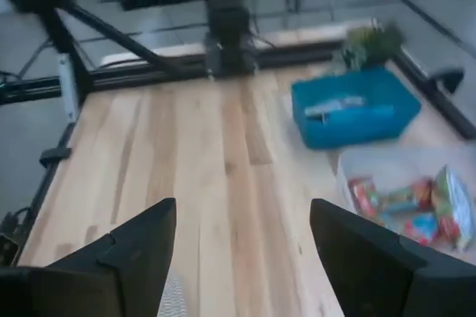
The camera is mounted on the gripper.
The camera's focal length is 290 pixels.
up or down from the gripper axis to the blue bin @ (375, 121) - Down.
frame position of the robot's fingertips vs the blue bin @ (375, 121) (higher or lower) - Lower.
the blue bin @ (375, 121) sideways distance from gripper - Right by 24.6 centimeters.
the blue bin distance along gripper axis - 36.0 centimeters.
